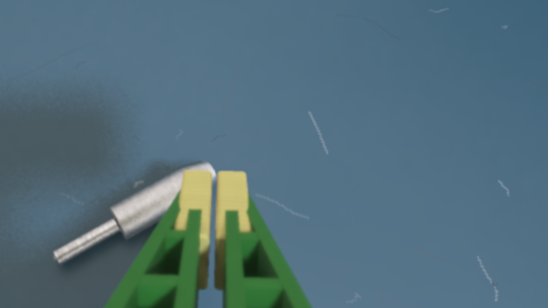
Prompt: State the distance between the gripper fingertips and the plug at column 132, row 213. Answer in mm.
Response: I'd put it at 32 millimeters.

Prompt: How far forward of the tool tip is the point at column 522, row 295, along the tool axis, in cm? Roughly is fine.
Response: 2 centimeters more.

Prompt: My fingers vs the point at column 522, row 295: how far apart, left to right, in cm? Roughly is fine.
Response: Close to 9 centimeters right.

